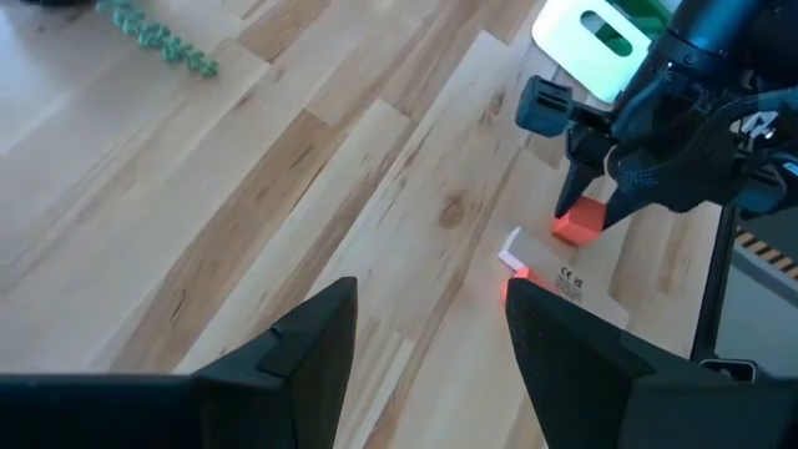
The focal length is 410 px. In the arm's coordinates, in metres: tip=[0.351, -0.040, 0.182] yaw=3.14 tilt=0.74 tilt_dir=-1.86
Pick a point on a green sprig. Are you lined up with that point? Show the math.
Green sprig: pixel (162, 45)
Where the gripper would land if lowered vertically: (348, 347)
Error right in the picture ≈ -0.158 m
Error up in the picture ≈ 0.225 m
Picture right, in the arm's axes = (cos(yaw), sin(yaw)) = (cos(3.14), sin(3.14)) = (-1.000, 0.002)
Picture up, in the arm's axes = (-sin(yaw), cos(yaw)) = (-0.002, -1.000)
Move = error right · picture right + error up · picture up = -0.158 · (-1.000, 0.002) + 0.225 · (-0.002, -1.000) = (0.158, -0.225) m
Goal = tip + move = (0.351, -0.040) + (0.158, -0.225) = (0.509, -0.265) m
Length of the move = √(0.158² + (-0.225)²) = 0.275 m
Lined up (within 0.02 m)? 0.275 ≥ 0.02, so no
